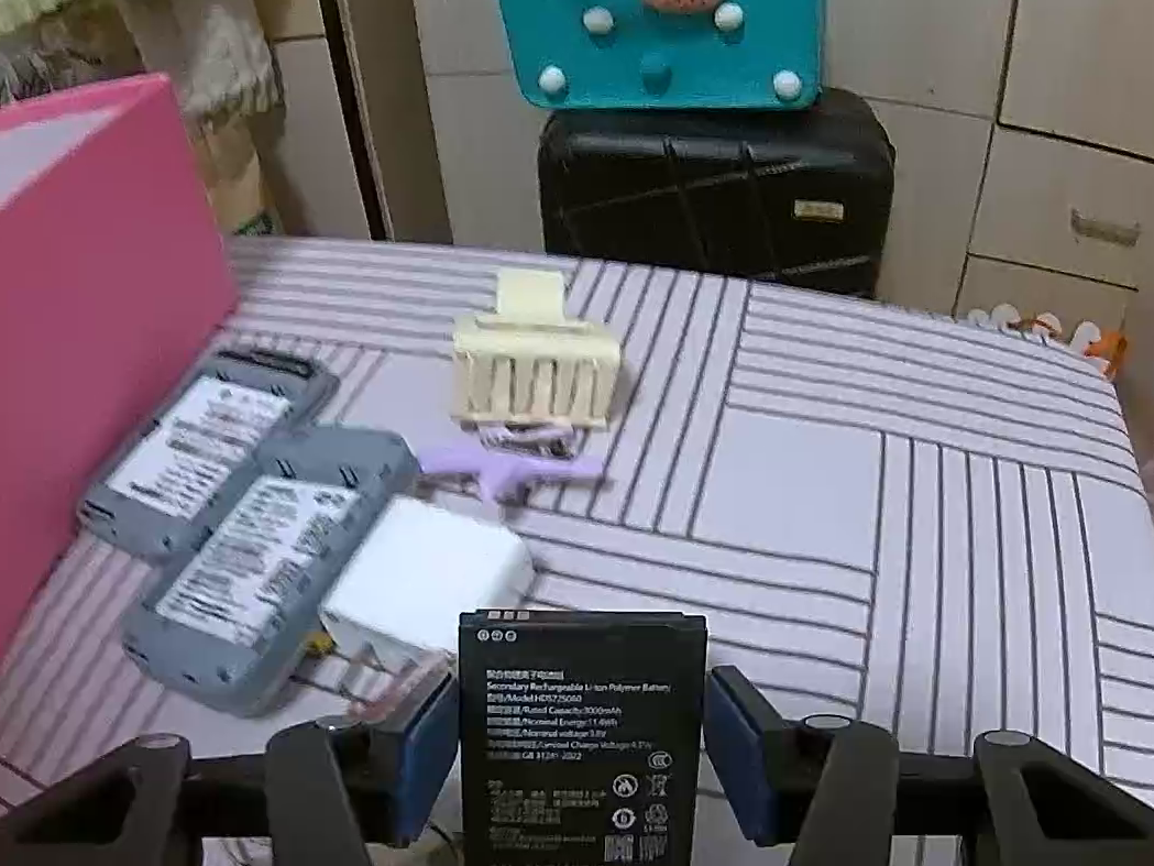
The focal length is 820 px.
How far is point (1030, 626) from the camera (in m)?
0.217
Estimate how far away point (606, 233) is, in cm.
81.1
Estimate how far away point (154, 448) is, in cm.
27.1
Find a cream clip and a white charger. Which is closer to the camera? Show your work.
Cream clip: at (535, 370), depth ~ 25.9 cm
White charger: at (430, 578), depth ~ 21.5 cm
Compare the depths: 21.5 < 25.9
Closer to the camera: white charger
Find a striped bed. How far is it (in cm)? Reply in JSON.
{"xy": [809, 447], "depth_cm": 26.8}
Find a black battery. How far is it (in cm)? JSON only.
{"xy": [582, 751], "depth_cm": 13.0}
